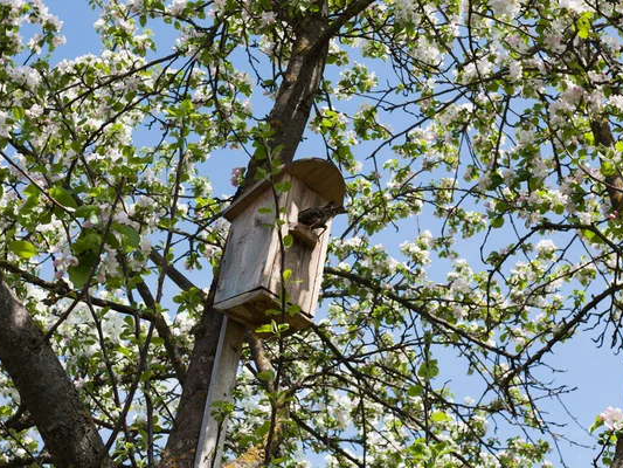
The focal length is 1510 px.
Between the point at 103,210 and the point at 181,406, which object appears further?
the point at 181,406

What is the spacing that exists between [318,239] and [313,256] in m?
0.08

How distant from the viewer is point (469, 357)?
25.5 ft

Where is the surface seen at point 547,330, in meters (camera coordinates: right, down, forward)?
(1.29, 0.53, 8.26)

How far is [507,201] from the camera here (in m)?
7.87

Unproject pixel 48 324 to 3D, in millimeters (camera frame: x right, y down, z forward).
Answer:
(-1911, 658, 10957)

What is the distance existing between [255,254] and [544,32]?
77.0 inches

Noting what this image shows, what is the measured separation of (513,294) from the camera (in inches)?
434

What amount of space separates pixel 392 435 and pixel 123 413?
8.06 metres

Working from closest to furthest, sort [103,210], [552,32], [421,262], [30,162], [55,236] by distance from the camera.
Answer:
[103,210], [30,162], [552,32], [55,236], [421,262]

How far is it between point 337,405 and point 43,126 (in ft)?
14.7

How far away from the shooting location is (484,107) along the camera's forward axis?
369 inches

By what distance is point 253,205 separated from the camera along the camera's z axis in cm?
627

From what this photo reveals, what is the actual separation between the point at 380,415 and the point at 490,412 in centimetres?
575

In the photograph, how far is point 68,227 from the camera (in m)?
4.12

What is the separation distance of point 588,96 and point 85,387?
8.90 feet

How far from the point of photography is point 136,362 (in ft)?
27.4

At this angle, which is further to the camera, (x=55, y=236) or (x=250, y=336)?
(x=55, y=236)

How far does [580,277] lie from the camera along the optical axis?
10168 millimetres

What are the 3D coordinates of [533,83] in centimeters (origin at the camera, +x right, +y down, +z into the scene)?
(115, -78, 781)

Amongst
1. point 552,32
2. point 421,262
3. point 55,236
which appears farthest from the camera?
point 421,262

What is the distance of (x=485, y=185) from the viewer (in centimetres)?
780
